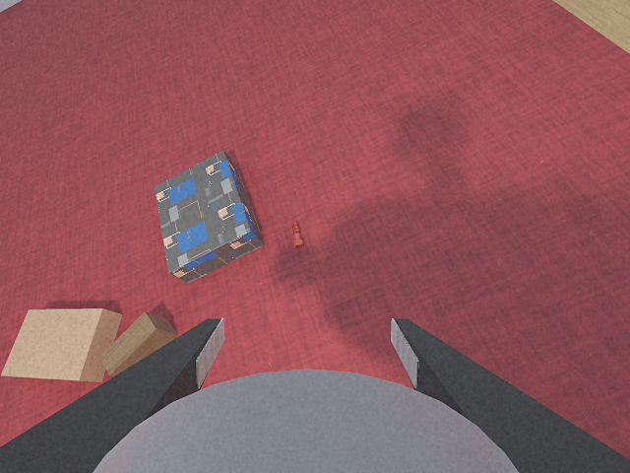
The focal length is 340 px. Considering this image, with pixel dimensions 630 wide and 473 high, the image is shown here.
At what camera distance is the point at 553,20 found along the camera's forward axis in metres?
0.348

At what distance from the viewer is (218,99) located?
448mm

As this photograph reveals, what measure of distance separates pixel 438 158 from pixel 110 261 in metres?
0.359

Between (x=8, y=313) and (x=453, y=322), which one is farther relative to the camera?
(x=8, y=313)

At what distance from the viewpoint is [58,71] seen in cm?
61.7

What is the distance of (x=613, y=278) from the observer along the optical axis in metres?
0.235

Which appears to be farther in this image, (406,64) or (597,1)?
(597,1)

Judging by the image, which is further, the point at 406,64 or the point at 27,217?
the point at 27,217

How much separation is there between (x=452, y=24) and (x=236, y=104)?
270 mm

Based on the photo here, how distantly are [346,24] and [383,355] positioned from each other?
16.11 inches

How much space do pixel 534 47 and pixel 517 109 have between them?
0.082 meters

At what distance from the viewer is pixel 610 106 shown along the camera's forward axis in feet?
0.950

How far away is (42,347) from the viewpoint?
316 millimetres

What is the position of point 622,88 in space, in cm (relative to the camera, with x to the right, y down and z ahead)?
(26.6, -12.8, 29.4)

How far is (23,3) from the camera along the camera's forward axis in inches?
32.93

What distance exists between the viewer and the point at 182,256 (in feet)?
1.012

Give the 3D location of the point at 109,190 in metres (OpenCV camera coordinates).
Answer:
(-0.259, -0.058, 0.429)
